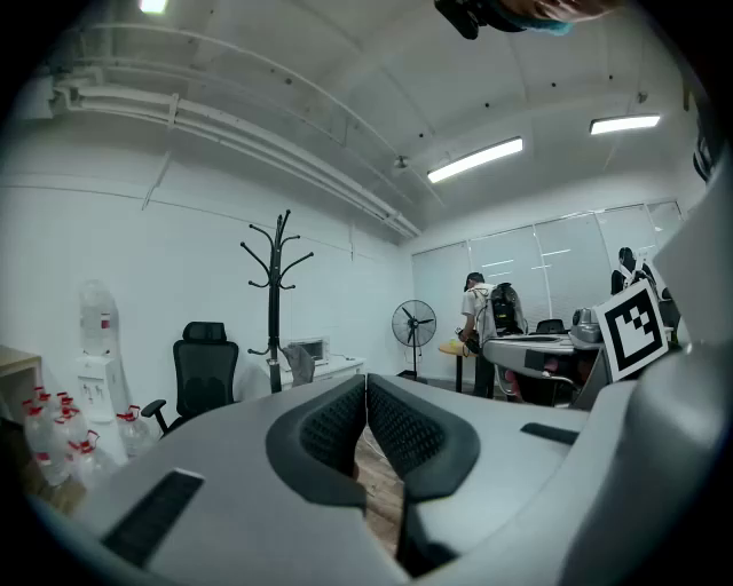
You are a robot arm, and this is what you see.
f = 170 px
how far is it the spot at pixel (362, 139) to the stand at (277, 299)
Looks like 2.73 m.
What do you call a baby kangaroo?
A joey
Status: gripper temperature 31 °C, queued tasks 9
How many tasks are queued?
There are 9 tasks queued.
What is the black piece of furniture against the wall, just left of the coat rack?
It is an office chair.
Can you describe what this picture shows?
A gripper's jaws are in the foreground of a white-walled room with furniture, plastic bottles, a standing fan and a person near a table in the background.
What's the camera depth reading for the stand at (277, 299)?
That's 0.83 m.
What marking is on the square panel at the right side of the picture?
It has a black and white blocky marker, like a fiducial tag.
